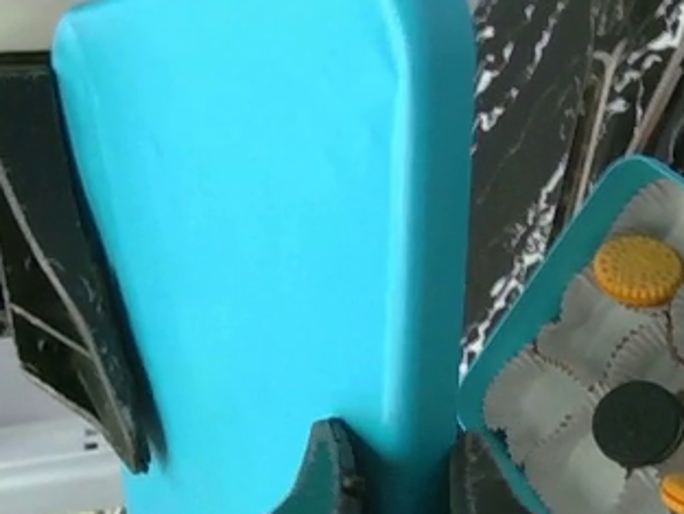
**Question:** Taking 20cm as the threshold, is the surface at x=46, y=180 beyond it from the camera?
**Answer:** Yes.

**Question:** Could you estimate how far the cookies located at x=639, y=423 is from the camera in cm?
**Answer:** 41.1cm.

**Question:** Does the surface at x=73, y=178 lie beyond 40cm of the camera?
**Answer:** No.

